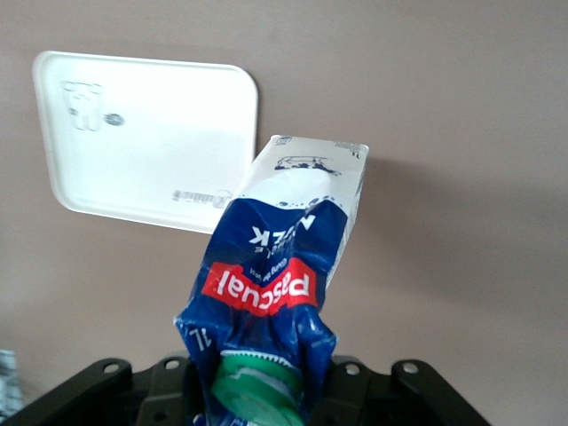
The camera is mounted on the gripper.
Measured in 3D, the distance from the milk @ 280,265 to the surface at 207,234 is 0.390 m.
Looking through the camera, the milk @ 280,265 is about 0.125 m away.
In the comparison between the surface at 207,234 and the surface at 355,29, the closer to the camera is the surface at 355,29.
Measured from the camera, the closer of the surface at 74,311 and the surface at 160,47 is the surface at 160,47.
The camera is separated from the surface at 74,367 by 0.660 m.
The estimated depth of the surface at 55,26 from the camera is 0.442 m.
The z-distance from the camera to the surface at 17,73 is 0.475 m.
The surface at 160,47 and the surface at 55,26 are 0.149 m apart.
